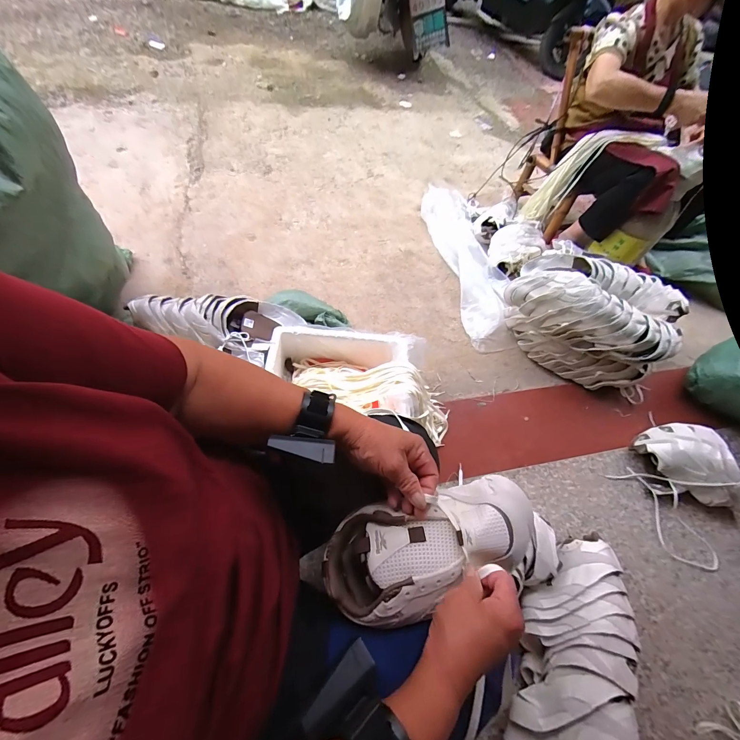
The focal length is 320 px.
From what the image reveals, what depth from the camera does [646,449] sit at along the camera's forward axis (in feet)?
2.773

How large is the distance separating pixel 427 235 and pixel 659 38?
33.38 inches

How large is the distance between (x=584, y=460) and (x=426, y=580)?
0.774 meters

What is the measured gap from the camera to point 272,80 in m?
1.921

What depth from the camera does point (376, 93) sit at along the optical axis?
178.2cm

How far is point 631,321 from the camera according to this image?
817 mm

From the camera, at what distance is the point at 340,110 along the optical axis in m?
1.703

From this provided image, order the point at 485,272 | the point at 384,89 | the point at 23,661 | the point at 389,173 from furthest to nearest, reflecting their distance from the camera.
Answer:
the point at 384,89, the point at 389,173, the point at 485,272, the point at 23,661

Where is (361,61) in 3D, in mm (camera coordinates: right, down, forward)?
(-54, -1882, 1930)

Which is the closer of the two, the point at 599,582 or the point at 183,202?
the point at 599,582

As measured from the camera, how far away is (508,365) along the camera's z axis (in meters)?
1.021

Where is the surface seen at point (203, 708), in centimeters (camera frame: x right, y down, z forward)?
(-11.3, 23.0, 21.5)

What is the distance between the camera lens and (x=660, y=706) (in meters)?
0.675

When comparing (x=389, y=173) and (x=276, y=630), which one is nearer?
(x=276, y=630)

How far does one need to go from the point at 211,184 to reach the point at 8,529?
170.6cm

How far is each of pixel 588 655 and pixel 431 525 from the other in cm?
53.2

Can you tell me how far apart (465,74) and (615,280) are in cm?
179.9

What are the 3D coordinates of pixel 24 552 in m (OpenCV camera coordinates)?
(-0.158, 0.084, 0.145)

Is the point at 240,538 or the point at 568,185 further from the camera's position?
the point at 568,185

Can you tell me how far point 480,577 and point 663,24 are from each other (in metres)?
1.564

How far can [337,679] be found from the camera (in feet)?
0.858

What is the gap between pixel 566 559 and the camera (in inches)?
27.13

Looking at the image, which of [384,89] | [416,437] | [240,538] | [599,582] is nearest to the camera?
[240,538]
